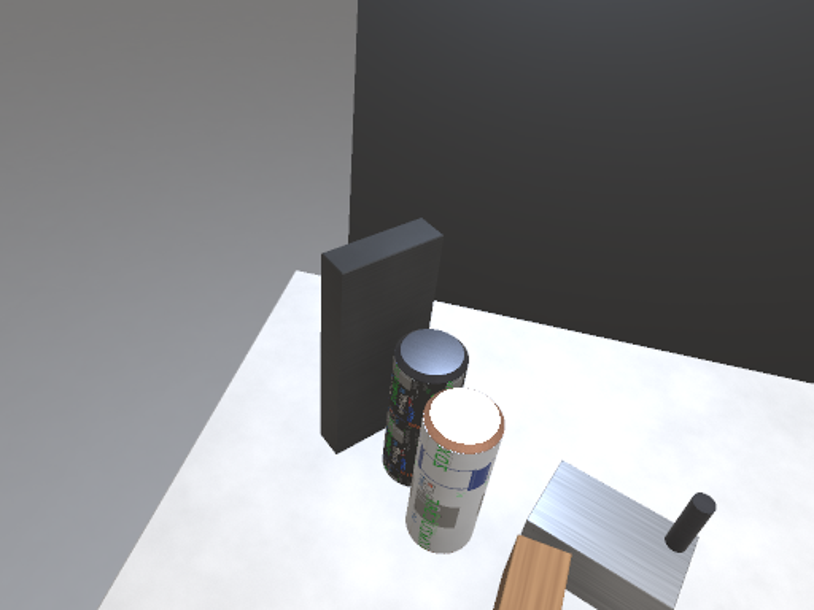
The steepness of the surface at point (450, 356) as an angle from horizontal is 0°.
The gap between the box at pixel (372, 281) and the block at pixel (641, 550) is 0.133 m.
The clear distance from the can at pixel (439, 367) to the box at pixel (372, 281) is 0.015 m.
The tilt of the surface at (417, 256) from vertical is 0°.
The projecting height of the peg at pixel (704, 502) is 0.051 m.
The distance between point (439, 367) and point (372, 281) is 0.074 m.
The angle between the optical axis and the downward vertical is 48°.
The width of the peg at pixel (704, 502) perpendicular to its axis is 0.015 m.
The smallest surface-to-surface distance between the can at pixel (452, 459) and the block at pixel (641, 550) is 0.033 m.
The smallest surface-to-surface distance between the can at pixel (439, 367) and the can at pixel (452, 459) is 0.005 m.
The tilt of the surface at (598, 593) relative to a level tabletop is 90°.
